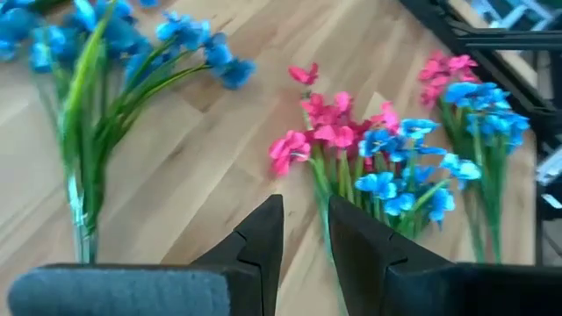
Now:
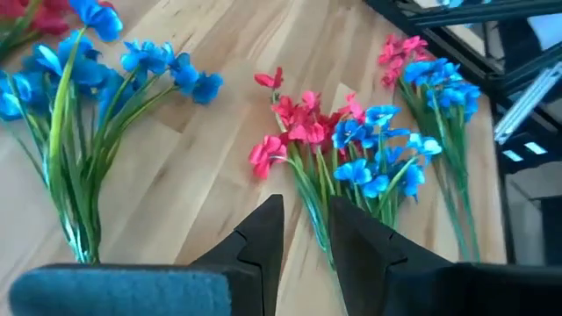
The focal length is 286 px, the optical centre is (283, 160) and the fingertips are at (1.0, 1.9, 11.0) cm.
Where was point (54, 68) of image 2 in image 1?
[88, 23]
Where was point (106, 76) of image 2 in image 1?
[138, 41]
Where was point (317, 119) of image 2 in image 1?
[347, 123]
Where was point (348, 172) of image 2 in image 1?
[371, 183]
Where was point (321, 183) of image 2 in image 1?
[341, 190]
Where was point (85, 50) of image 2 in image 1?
[123, 16]
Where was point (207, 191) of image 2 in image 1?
[220, 178]
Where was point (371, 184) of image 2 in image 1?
[394, 201]
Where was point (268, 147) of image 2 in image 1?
[291, 142]
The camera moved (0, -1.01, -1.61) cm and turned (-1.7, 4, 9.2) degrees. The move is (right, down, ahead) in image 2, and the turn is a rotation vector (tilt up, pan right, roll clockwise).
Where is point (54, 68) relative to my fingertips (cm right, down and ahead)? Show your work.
Match in image 1: (88, 23)
Lens distortion: small
Without the rotation = (88, 23) rotated by (1.7, -4, -9.2) degrees = (32, 42)
Shift in y = 42 - 68 = -26 px
Pixels from centre = 42 - 160 = -118 px
Depth = (focal length × move down - pixels from centre × move ahead) / shift = (286 × (-1.01) - (-118) × (-1.61)) / (-26) = (-288.86 - 189.98) / (-26) = -478.84 / (-26) = 18.4 cm
Right of the camera ≈ -15.0 cm
Down from the camera ≈ -6.1 cm
Offset = (right, down, depth) - fingertips = (-15.0, -6.1, 18.4) - (1.0, 1.9, 11.0) = (-16.0, -8.0, 7.4) cm
Between the fingers? no
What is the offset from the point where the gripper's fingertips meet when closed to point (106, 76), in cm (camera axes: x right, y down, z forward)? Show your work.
Match in image 1: (138, 41)
Lens distortion: small
Without the rotation = (138, 41) rotated by (1.7, -4, -9.2) degrees = (91, 54)
Shift in y = 54 - 76 = -22 px
Pixels from centre = 54 - 160 = -106 px
Depth = (focal length × move down - pixels from centre × move ahead) / shift = (286 × (-1.01) - (-106) × (-1.61)) / (-22) = (-288.86 - 170.66) / (-22) = -459.52 / (-22) = 20.9 cm
Right of the camera ≈ -13.1 cm
Down from the camera ≈ -6.2 cm
Offset = (right, down, depth) - fingertips = (-13.1, -6.2, 20.9) - (1.0, 1.9, 11.0) = (-14.1, -8.1, 9.9) cm
Between the fingers? no
